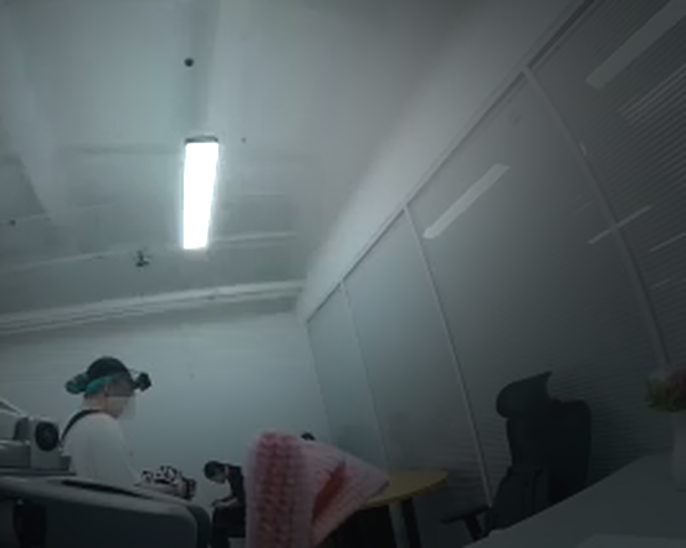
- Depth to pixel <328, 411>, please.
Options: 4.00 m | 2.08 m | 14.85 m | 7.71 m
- 4.00 m
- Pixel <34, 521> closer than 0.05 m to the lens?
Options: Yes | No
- No
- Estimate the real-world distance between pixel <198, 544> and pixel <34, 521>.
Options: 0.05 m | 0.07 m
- 0.07 m
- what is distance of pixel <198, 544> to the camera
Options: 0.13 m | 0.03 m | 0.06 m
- 0.13 m
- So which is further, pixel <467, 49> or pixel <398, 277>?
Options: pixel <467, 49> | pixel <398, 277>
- pixel <398, 277>
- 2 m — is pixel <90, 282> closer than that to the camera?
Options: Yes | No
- No
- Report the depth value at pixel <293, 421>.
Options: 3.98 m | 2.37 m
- 3.98 m
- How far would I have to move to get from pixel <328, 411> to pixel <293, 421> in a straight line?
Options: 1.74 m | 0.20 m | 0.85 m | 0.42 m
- 0.42 m
